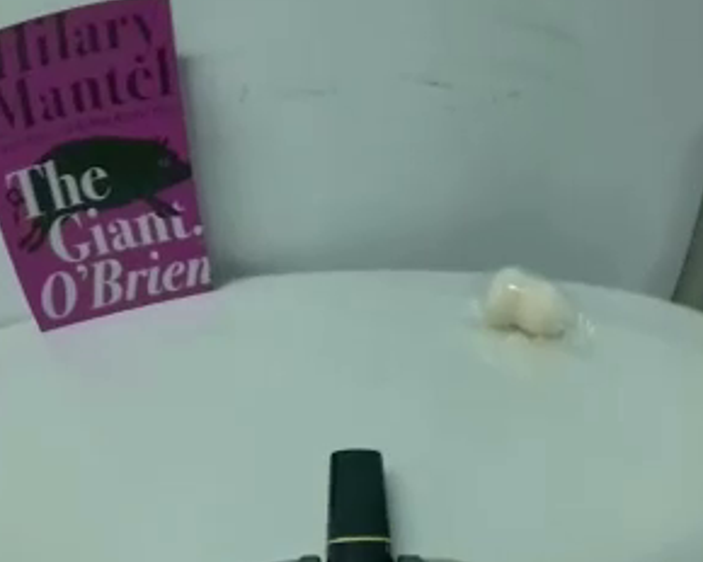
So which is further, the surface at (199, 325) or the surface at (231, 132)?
The surface at (231, 132) lies farther out.
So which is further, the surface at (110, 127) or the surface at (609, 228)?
The surface at (609, 228) lies farther out.
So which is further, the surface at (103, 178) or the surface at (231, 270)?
The surface at (231, 270) lies farther out.
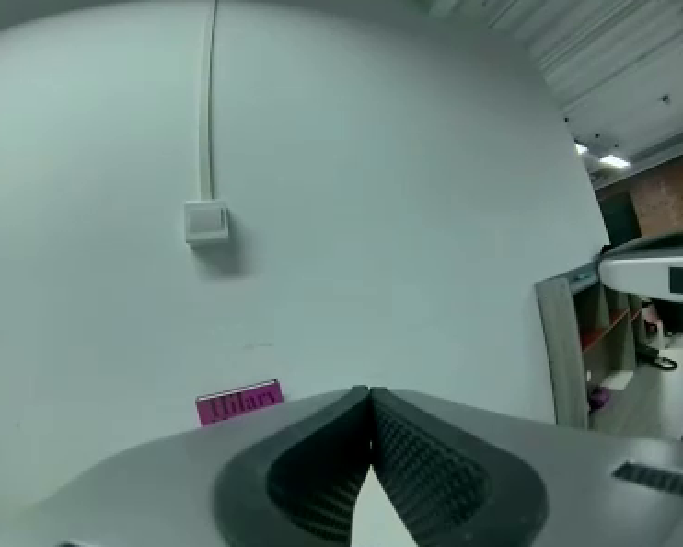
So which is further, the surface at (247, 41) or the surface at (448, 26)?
The surface at (448, 26) lies farther out.
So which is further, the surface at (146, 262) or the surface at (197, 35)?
The surface at (197, 35) lies farther out.
